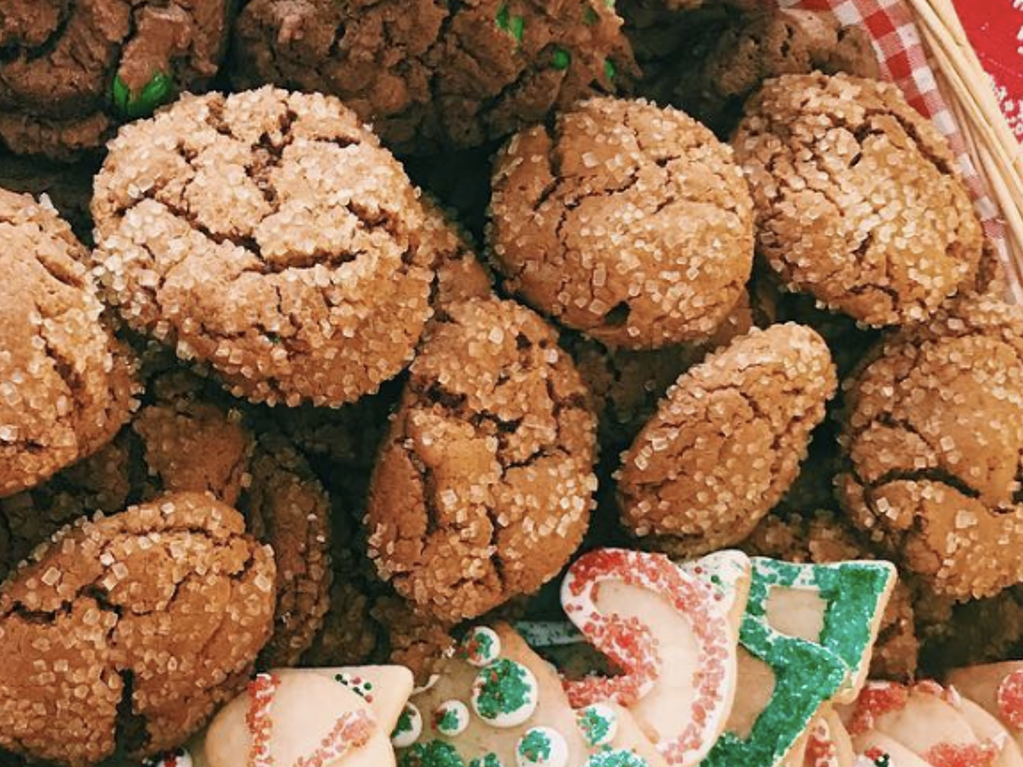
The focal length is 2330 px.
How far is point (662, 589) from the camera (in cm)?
46.6
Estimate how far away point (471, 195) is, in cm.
48.3
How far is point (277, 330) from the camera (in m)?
0.41
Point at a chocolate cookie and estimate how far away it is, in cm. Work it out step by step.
Pixel: (437, 24)
Edge pixels: (237, 29), (617, 20)
Apparent size = √((617 − 237)² + (29 − 20)²) = 380 px
Real size ≈ 7.3 cm
Distance from the camera = focal length × real size ÷ apparent size = 2330 × 7.3 ÷ 380 = 44.8 cm
